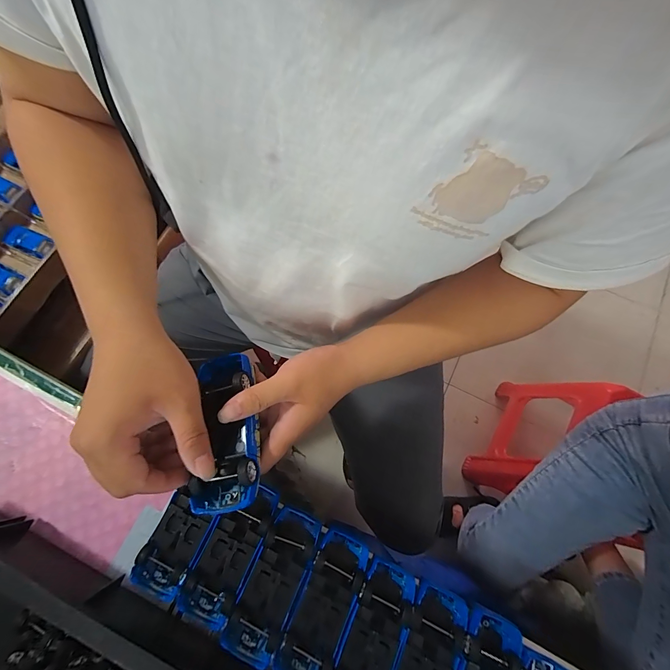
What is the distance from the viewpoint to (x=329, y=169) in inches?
7.72

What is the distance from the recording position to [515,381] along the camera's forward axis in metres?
1.25

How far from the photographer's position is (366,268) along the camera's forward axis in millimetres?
252

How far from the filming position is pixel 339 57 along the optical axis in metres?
0.15

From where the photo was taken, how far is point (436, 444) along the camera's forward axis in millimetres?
523

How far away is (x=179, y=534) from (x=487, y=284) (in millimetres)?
394

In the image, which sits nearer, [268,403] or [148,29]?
[148,29]

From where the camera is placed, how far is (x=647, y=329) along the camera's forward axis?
1.18m

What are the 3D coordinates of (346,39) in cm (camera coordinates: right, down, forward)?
(0.5, -13.1, 14.7)

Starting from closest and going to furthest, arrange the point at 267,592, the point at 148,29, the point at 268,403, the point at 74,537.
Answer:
the point at 148,29 → the point at 268,403 → the point at 267,592 → the point at 74,537

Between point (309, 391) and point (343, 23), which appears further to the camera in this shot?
point (309, 391)

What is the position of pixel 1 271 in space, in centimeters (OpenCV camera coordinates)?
(-64.9, -12.4, 62.3)

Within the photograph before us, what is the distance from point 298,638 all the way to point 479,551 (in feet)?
1.47

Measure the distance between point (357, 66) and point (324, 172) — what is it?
0.06 metres

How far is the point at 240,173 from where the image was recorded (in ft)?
0.73

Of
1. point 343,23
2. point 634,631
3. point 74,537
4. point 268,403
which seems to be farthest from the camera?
point 634,631

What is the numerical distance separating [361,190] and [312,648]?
0.40m

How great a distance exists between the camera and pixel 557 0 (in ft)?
0.42

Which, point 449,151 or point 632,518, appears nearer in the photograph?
point 449,151

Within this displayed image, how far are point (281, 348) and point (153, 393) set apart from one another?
21.8 centimetres

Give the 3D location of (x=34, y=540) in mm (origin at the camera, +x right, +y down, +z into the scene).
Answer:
(-322, 220, 344)

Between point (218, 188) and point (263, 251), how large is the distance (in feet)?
0.20

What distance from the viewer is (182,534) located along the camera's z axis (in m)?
0.33
